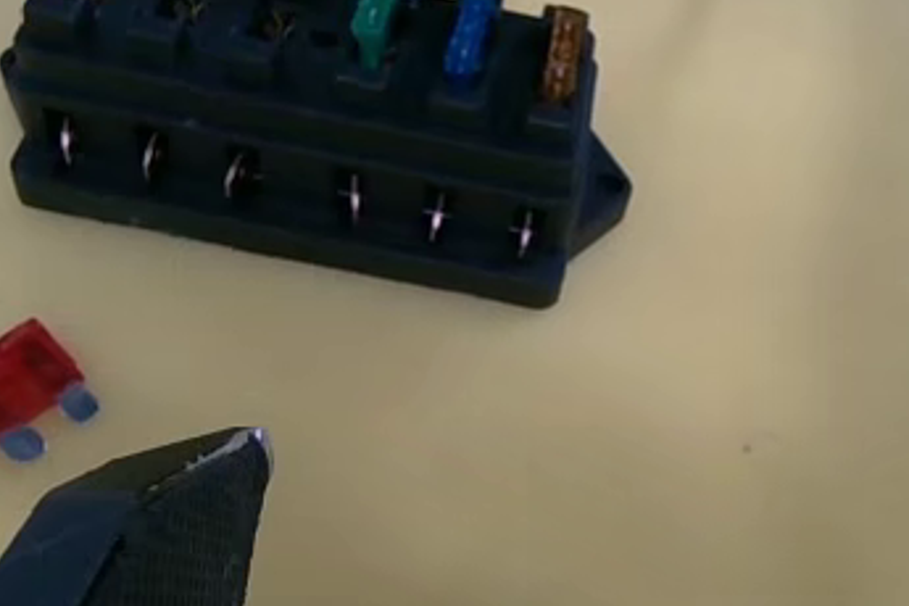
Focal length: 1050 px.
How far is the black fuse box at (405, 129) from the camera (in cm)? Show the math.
True span ≈ 10.7 cm
Endpoints: (13, 42), (625, 178)
Span in the image = √((625 - 13)² + (178 - 42)²) = 627 px
Distance = focal length × true span / span in the image = 1050 × 10.7 / 627 = 17.9 cm
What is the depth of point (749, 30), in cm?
24.5
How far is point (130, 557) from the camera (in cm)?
7.0
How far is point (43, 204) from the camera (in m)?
0.185
